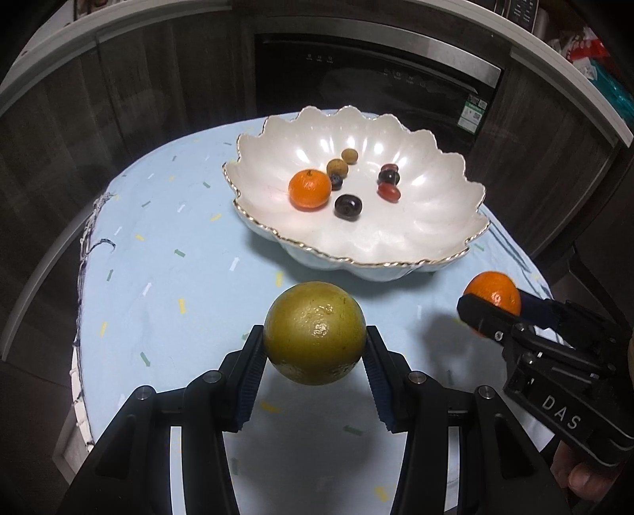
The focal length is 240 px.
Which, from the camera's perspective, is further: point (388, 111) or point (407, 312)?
point (388, 111)

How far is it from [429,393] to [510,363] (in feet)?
0.167

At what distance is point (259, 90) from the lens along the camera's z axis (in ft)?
1.829

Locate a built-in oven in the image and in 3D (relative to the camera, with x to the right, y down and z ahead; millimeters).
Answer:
[377, 79], at (141, -422, 407)

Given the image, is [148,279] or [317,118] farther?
[317,118]

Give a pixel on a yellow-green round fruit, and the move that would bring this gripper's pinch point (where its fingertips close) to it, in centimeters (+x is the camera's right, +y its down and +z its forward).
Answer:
[314,330], offset (0.1, -1.2, -4.1)

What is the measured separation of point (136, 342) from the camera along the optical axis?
0.576ft

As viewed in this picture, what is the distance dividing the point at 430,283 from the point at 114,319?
328mm

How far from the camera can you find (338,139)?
319mm

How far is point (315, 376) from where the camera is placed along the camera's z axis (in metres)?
0.094

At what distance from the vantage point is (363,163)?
1.060ft

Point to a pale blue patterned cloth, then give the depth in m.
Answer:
(158, 258), 0.226 m

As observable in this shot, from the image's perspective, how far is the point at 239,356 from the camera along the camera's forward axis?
90 mm

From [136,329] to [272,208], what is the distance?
18.9cm

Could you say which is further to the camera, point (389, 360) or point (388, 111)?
point (388, 111)

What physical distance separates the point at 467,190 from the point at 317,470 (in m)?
0.322

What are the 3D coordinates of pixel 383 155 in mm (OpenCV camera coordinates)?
(102, -166, 319)

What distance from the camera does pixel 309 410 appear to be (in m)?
0.164

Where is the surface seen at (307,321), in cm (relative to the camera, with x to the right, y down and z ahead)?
(-0.2, 2.0, 9.1)

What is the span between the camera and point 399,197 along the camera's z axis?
0.901 feet
